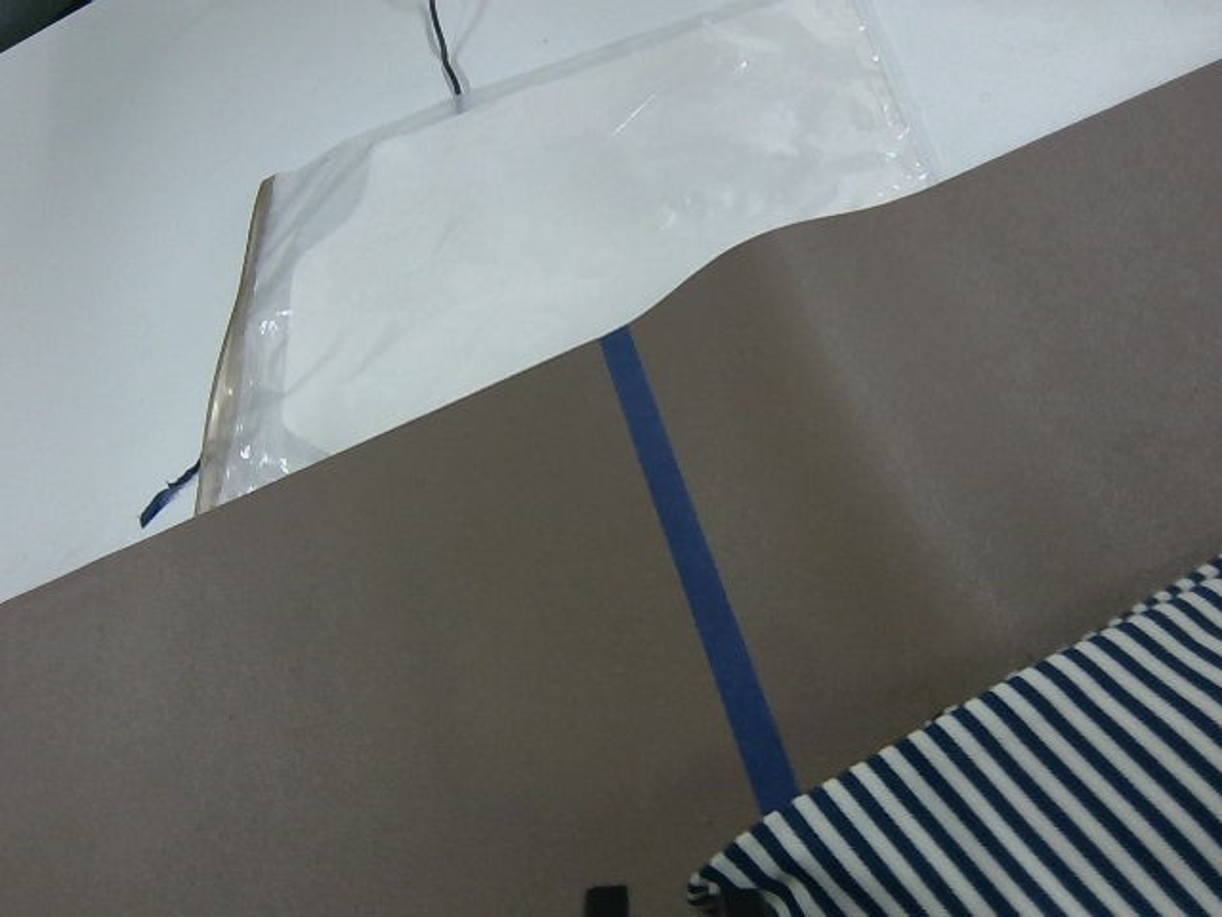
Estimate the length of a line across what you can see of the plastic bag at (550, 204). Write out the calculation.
Physical size ≈ 37.6 cm
Endpoints: (225, 349), (877, 59)
Size in the image = √((877 − 225)² + (349 − 59)²) = 714 px
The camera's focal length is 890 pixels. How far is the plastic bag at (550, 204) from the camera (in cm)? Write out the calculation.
Depth = focal length × physical size ÷ size in the image = 890 × 37.6 ÷ 714 = 46.9 cm
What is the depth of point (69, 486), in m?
0.491
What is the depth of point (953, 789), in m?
0.164
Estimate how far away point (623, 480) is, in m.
0.249
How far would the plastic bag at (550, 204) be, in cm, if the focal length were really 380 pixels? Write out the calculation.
Depth = focal length × physical size ÷ size in the image = 380 × 37.6 ÷ 714 = 20.0 cm
